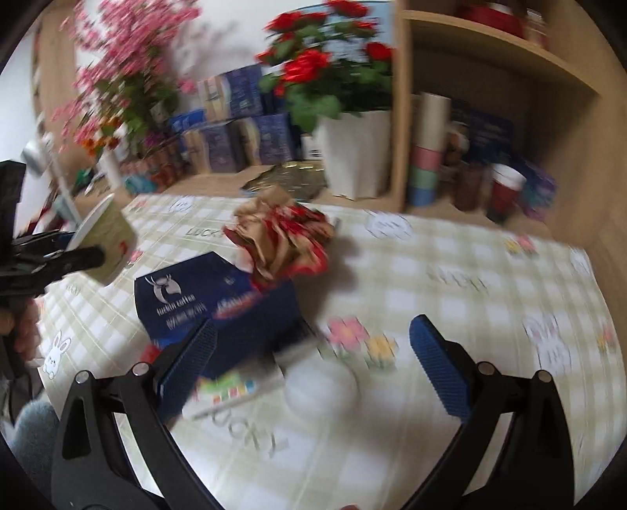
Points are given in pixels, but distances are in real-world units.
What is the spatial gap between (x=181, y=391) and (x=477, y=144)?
0.75 metres

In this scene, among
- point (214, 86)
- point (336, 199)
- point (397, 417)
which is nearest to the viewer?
point (397, 417)

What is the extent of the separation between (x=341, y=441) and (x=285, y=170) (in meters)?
0.65

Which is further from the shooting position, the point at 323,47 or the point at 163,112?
the point at 163,112

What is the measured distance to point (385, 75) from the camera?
0.32m

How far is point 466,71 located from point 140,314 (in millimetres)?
859

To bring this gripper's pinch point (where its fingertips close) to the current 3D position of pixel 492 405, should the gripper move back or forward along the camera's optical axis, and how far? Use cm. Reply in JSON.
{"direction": "back", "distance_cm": 8.5}

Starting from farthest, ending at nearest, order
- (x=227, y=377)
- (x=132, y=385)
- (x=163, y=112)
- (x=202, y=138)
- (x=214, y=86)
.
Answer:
(x=163, y=112), (x=202, y=138), (x=214, y=86), (x=227, y=377), (x=132, y=385)

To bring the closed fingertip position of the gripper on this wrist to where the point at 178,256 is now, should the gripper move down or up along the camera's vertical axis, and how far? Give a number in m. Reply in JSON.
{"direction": "up", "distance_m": 0.028}

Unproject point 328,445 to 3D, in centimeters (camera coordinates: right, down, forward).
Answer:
(1.2, 16.0, 15.2)

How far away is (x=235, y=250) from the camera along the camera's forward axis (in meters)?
0.36

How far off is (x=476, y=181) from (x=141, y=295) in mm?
595

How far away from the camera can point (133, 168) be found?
24.21 inches

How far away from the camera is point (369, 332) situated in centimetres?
23.7

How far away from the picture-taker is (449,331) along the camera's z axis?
22.3 cm

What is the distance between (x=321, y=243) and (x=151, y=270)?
29.5cm

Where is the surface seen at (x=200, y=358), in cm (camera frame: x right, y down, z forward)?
(-4.9, 4.5, 8.8)

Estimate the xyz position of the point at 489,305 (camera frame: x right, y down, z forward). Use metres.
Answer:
(0.219, 0.067, 0.238)

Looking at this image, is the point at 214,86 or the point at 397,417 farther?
the point at 214,86

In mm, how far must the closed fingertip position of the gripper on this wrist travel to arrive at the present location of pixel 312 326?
127

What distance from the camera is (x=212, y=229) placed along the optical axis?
0.41m

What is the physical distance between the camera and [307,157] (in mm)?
719

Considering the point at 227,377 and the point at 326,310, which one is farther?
the point at 326,310

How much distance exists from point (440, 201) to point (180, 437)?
0.60m

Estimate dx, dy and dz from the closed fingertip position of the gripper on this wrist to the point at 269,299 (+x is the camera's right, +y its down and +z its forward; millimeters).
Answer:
(-39, 4, 71)

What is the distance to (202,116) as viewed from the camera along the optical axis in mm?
729

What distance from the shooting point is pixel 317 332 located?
0.24 metres
